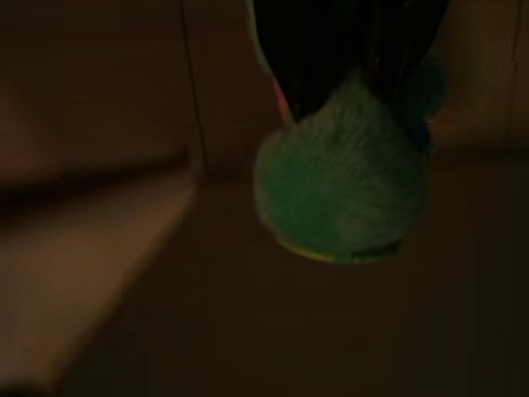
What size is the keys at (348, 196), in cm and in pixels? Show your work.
Real span ≈ 4.0 cm
Edge pixels: (294, 124), (389, 251)
Apparent span = √((389 − 294)² + (251 − 124)²) = 159 px
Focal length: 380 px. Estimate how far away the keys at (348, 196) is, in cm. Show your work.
Distance = focal length × real span ÷ apparent span = 380 × 4.0 ÷ 159 = 9.6 cm
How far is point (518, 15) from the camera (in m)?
0.666
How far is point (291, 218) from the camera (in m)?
0.101
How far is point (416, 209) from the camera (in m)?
0.092
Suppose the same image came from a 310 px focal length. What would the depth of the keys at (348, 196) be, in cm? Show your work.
Distance = focal length × real span ÷ apparent span = 310 × 4.0 ÷ 159 = 7.8 cm
